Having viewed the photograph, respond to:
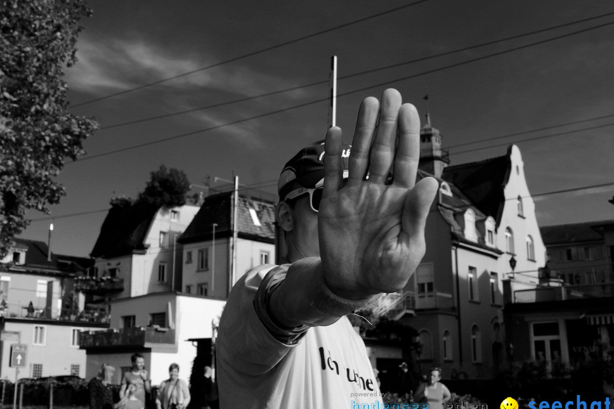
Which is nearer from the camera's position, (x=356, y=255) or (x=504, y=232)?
(x=356, y=255)

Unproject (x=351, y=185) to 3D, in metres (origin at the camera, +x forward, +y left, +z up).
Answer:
(1.54, -0.10, 0.04)

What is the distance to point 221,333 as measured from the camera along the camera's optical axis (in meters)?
2.22

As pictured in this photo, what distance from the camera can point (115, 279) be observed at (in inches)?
2101

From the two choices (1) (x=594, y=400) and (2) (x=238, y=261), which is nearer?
(1) (x=594, y=400)

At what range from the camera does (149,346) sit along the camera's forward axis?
3574 cm

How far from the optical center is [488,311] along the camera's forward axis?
3742 cm

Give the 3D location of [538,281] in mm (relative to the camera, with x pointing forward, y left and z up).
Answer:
(37721, -12735, -4260)

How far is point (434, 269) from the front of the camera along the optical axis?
35755 mm

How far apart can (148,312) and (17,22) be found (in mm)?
29211

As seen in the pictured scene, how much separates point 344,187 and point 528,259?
44003 millimetres

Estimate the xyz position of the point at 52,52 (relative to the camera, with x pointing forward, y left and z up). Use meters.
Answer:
(14.20, 5.30, 3.18)

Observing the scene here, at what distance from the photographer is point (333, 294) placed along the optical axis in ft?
5.14

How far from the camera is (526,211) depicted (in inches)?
1731

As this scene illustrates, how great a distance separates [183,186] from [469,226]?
24.4 metres

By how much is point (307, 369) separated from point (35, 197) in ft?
44.4

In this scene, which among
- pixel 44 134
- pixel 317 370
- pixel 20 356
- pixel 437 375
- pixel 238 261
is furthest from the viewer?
pixel 238 261

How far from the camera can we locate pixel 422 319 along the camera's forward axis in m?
34.8

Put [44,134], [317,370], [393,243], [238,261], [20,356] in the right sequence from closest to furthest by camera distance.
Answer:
[393,243]
[317,370]
[44,134]
[20,356]
[238,261]

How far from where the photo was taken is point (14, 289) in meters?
56.0

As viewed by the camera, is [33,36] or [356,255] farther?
[33,36]

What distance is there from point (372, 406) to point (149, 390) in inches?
422

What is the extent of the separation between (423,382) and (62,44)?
33.0 ft
